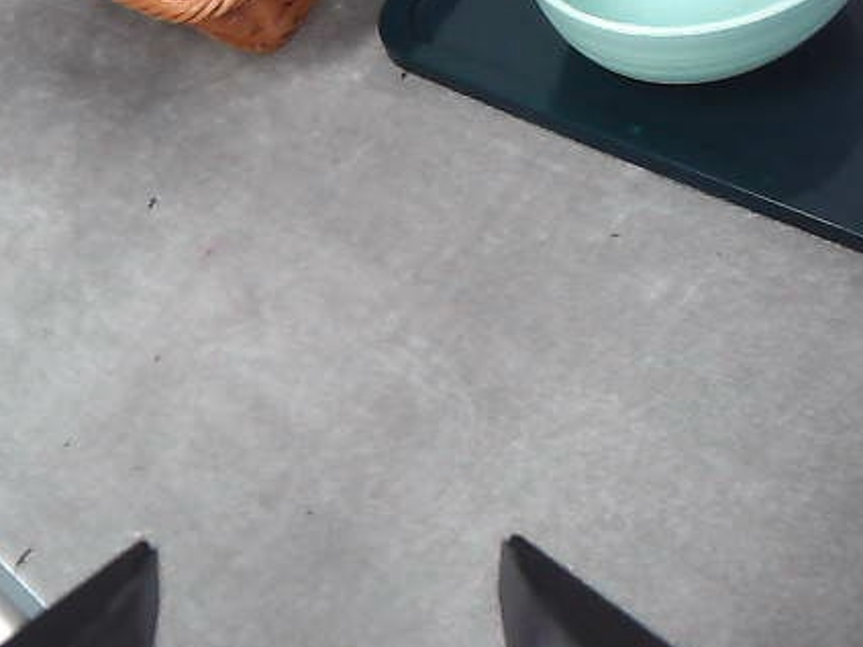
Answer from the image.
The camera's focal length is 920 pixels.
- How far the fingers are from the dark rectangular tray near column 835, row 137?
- around 26.7 cm
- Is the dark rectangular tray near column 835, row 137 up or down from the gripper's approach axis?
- up
